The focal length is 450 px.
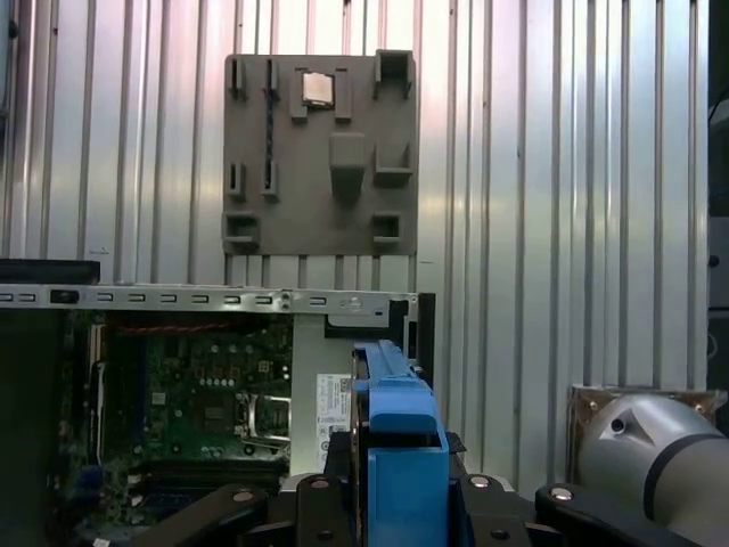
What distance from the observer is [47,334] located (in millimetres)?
437

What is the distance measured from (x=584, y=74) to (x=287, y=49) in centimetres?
33.7

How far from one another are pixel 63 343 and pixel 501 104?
0.535 meters

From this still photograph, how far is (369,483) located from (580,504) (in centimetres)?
5.2

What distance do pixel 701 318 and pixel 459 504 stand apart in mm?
533

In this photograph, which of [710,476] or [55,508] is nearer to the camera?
[710,476]

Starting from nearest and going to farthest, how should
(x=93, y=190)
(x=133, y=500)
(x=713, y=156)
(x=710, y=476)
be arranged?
1. (x=710, y=476)
2. (x=133, y=500)
3. (x=93, y=190)
4. (x=713, y=156)

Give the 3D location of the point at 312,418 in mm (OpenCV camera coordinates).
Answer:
(-37, 101, 330)

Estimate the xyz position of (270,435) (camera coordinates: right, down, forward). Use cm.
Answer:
(-9.4, 15.9, 46.1)

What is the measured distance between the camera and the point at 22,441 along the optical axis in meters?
0.400

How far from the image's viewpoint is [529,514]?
0.372ft

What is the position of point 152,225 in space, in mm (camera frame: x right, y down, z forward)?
(-228, -60, 486)

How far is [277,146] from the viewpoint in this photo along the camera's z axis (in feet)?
1.596

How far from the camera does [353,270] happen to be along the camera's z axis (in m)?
0.492

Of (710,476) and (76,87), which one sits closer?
(710,476)

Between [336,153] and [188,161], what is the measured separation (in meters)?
0.224

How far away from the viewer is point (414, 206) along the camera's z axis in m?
0.492

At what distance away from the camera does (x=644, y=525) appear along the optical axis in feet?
0.324

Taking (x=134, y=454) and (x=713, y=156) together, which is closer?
(x=134, y=454)

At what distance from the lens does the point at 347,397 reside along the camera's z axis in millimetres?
332

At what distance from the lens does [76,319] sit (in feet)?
1.515

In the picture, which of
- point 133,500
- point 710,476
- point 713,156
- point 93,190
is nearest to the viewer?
point 710,476

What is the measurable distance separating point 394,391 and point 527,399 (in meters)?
0.412
